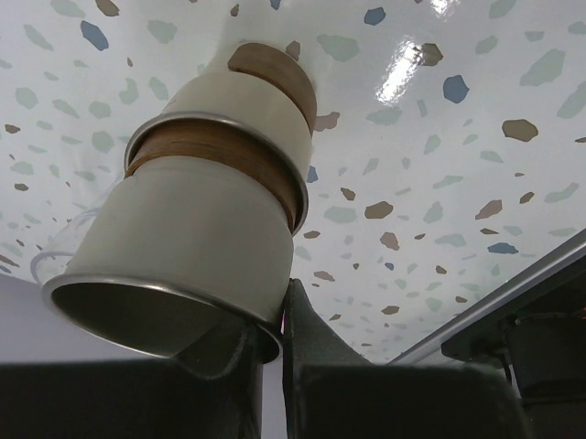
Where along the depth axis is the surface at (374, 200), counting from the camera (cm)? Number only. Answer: 24.8
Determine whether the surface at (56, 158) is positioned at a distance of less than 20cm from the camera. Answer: Nope
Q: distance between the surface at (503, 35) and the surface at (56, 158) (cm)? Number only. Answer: 29.8
